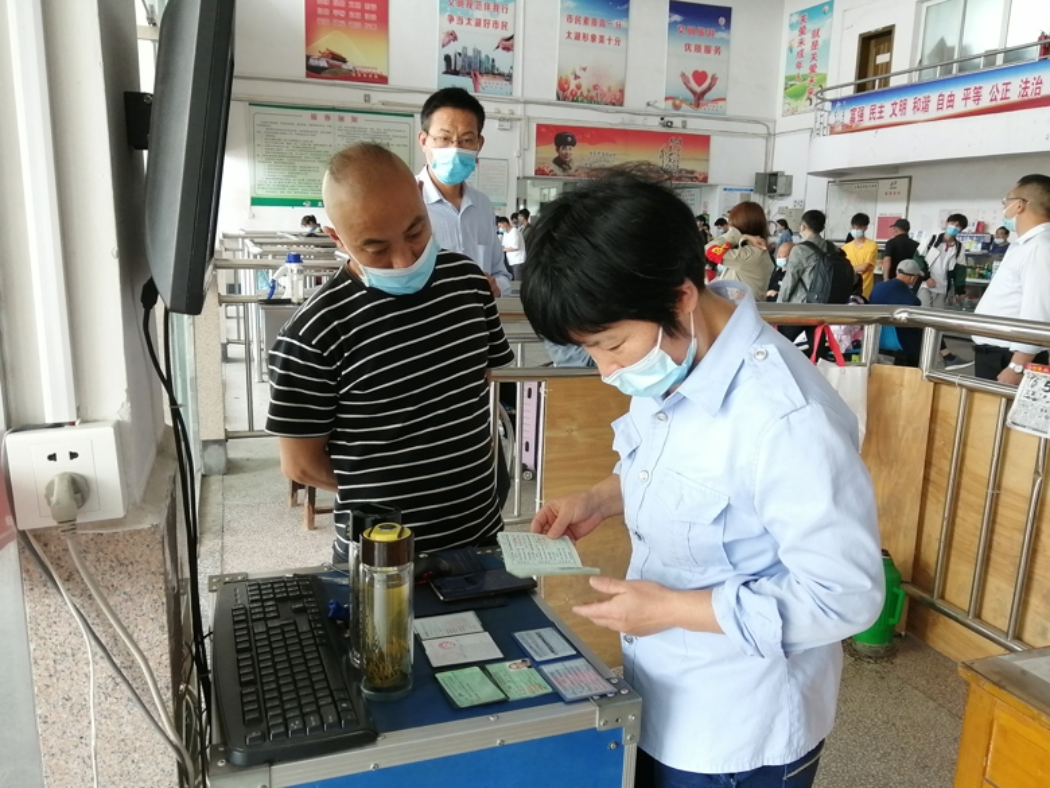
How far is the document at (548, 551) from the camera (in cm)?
104.1
